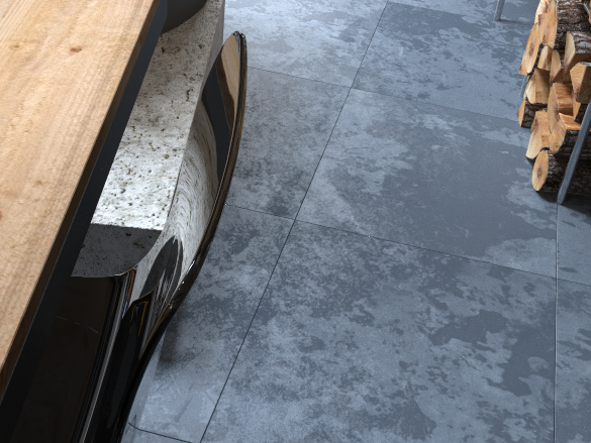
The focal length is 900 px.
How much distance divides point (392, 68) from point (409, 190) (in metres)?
0.67

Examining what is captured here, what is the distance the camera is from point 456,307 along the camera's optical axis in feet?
6.15

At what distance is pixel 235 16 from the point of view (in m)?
2.96

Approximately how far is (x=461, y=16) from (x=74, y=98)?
7.88 ft

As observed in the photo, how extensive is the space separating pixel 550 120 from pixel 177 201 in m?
1.51

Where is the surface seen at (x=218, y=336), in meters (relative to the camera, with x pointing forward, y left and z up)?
(1.73, 0.15, -0.22)

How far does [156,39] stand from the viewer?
1.25 metres

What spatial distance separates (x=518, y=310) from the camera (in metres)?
1.89

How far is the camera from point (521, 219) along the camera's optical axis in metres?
2.17

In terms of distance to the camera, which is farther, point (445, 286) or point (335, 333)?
point (445, 286)

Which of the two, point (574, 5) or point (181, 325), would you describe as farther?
point (574, 5)

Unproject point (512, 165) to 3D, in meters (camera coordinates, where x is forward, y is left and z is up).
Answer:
(2.37, -0.57, 0.14)

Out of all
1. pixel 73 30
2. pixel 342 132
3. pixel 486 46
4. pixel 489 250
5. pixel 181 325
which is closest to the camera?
pixel 73 30

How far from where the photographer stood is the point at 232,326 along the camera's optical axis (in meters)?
1.76

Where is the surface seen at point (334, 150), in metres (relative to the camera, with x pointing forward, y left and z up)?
(2.34, -0.10, 0.18)

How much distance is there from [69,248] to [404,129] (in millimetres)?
1738

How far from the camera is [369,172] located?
7.45ft

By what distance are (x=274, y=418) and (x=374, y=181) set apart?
2.74 feet

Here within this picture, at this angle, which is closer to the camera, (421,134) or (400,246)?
(400,246)

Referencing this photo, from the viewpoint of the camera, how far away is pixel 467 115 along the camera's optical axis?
2.57 meters

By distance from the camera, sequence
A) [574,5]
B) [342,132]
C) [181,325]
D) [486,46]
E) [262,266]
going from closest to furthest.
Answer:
[181,325], [262,266], [574,5], [342,132], [486,46]

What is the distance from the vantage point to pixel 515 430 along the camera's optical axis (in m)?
1.61

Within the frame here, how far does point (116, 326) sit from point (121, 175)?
0.65 m
